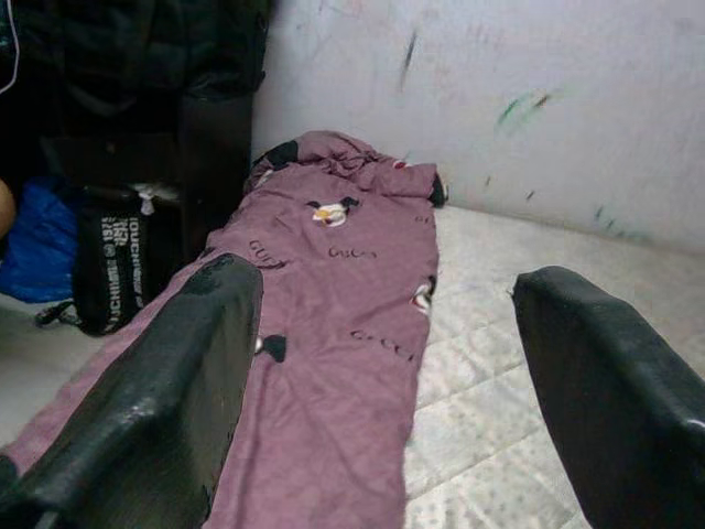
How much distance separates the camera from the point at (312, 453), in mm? Around 476mm.
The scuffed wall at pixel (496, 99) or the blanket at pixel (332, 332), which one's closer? The blanket, by the look of it.
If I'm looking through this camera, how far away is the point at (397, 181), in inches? The depth is 44.8in.
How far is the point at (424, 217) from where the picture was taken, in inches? The point at (424, 217) sits about 41.0in away.
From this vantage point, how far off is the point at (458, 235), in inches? The point at (458, 235) sits about 42.4in away.
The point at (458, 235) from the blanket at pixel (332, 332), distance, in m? Looks like 0.538m.
